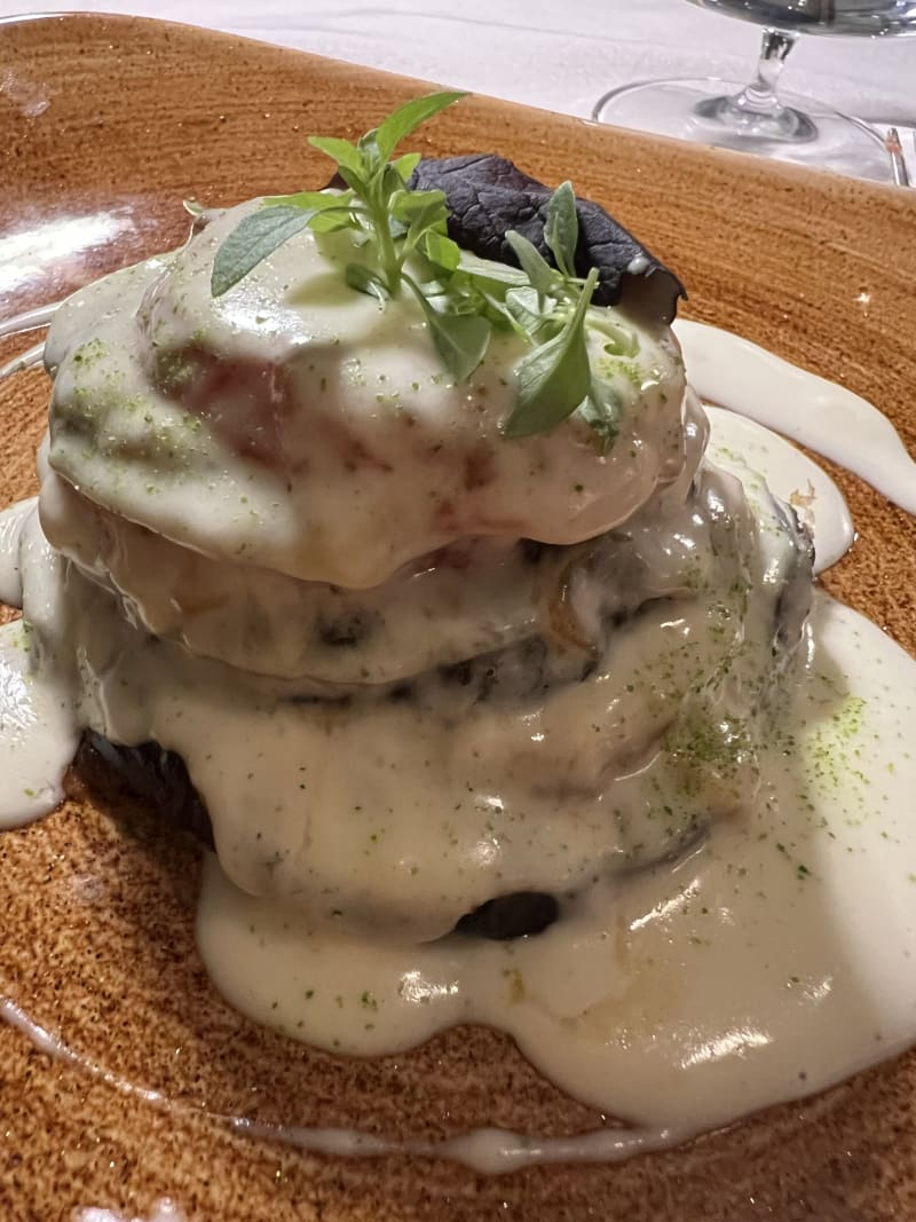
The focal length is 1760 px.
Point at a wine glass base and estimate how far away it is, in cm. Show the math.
Position in the image: (749, 126)
Edges: (602, 96), (885, 152)
Size in pixels = √((885 − 602)² + (152 − 96)²) = 288 px
Real size ≈ 7.7 cm
Distance = focal length × real size / size in pixels = 1760 × 7.7 / 288 = 47.1 cm
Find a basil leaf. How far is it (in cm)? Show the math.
Position in the image: (553, 376)
Edges: (524, 436), (598, 274)
Size in pixels = √((598 − 524)² + (436 − 274)²) = 178 px
Real size ≈ 2.1 cm
Distance = focal length × real size / size in pixels = 1760 × 2.1 / 178 = 20.8 cm
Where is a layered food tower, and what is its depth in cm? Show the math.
Position in the image: (401, 593)
Edges: (53, 403), (755, 782)
Size in pixels = √((755 − 53)² + (782 − 403)²) = 798 px
Real size ≈ 10.2 cm
Distance = focal length × real size / size in pixels = 1760 × 10.2 / 798 = 22.5 cm
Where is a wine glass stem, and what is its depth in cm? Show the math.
Position in the image: (766, 75)
Edges: (752, 113), (781, 31)
Size in pixels = √((781 − 752)² + (113 − 31)²) = 87 px
Real size ≈ 2.4 cm
Distance = focal length × real size / size in pixels = 1760 × 2.4 / 87 = 48.6 cm
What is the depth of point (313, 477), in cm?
21.2
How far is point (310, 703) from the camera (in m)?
0.229
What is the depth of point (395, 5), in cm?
51.4
